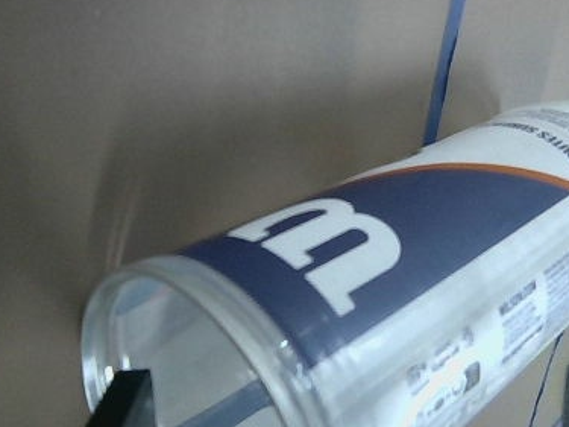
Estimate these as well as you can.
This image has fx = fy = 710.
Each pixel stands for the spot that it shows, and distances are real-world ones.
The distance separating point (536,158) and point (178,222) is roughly 4.2in.
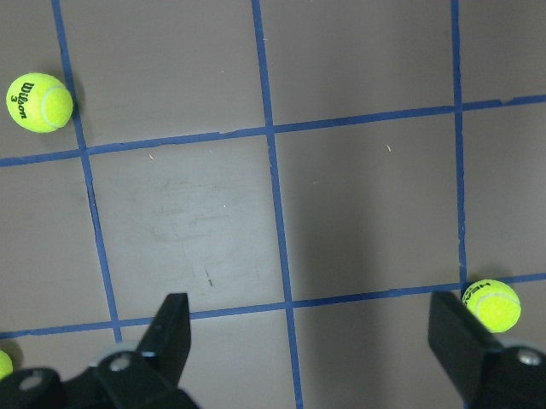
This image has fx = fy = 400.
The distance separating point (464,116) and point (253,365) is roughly 17.3in.
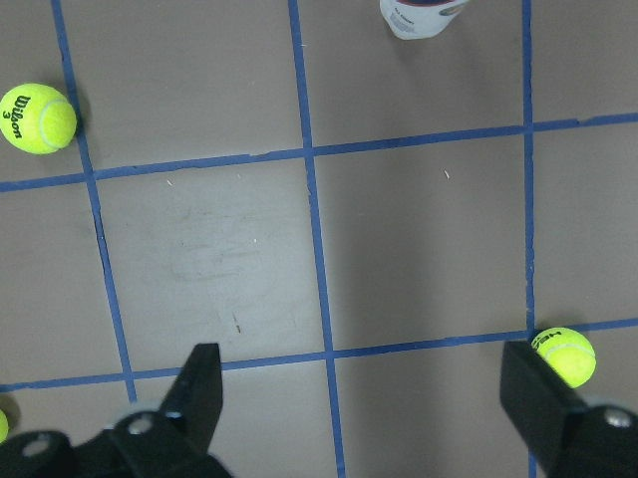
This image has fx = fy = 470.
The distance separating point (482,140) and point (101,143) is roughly 16.2in.
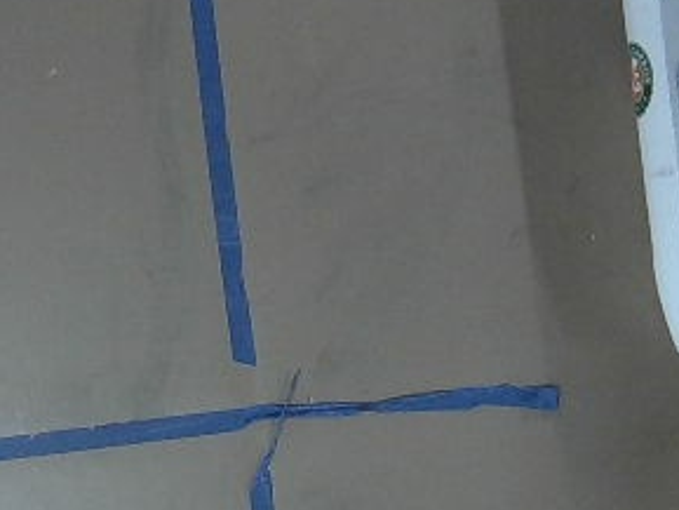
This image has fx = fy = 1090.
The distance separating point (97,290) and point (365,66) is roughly 5.9in.
